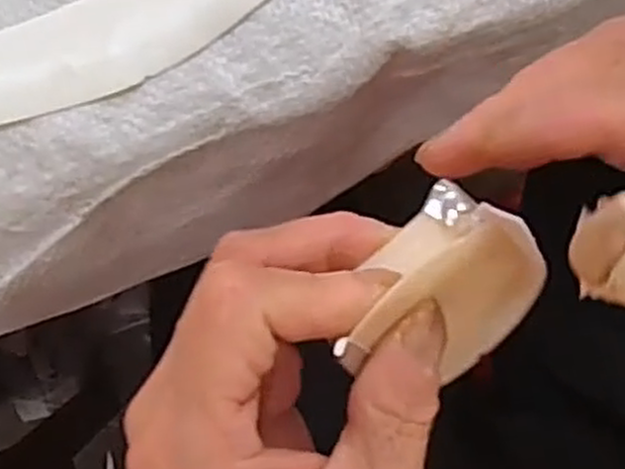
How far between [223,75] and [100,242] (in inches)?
3.13

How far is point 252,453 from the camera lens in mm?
167

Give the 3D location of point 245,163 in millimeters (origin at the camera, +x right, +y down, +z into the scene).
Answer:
(-23, -25, 274)

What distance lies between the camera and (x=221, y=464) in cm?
16.3

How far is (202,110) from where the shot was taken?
253 mm

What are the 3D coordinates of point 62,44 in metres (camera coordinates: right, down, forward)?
(-0.082, -0.062, 0.253)

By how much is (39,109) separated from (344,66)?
0.101 meters

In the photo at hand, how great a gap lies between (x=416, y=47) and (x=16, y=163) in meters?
0.136

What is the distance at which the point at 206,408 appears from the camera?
0.162 m

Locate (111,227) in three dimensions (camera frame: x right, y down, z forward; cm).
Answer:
(-7.1, -0.3, 27.8)

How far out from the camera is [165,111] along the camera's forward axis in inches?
10.01

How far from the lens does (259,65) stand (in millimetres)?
252

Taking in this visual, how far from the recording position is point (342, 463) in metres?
0.179

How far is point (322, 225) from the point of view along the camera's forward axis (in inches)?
7.50

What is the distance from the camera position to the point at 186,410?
6.37 inches

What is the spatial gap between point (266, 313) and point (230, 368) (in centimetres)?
1.3

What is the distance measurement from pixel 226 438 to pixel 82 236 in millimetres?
134

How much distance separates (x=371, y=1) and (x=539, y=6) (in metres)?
0.053
